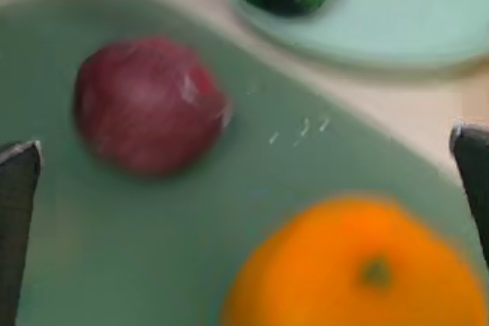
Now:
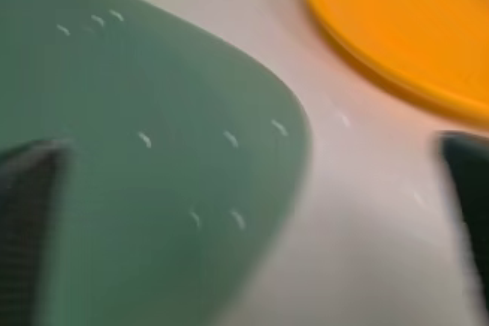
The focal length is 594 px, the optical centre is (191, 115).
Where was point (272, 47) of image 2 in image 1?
hidden
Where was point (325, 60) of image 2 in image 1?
out of view
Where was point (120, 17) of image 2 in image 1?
[325, 124]
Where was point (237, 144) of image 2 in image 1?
hidden
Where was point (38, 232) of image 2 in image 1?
on the gripper
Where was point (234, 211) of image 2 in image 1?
out of view
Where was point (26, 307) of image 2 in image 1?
on the gripper
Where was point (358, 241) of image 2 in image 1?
out of view
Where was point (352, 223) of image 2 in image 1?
out of view
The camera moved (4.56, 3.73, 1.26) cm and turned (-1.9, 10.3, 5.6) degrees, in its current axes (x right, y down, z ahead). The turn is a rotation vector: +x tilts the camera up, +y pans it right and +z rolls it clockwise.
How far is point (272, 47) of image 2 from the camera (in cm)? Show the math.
Match in image 1: hidden, so can't triangulate
Depth ≈ 26.7 cm
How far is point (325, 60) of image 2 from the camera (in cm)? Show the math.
Match in image 1: out of view, so can't triangulate
Depth ≈ 26.1 cm
